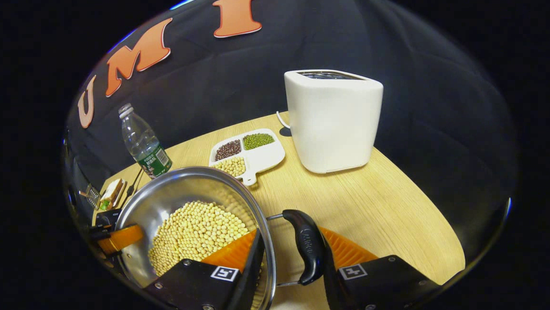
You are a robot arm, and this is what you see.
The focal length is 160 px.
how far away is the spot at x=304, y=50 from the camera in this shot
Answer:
About 41.0 cm
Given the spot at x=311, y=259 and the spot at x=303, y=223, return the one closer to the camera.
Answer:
The spot at x=311, y=259
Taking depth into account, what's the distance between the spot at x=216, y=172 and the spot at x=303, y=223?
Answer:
About 12.1 cm
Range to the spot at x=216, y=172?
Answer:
About 17.8 cm
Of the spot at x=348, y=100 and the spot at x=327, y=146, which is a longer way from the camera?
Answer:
The spot at x=327, y=146
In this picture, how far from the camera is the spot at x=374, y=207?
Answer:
About 16.2 cm
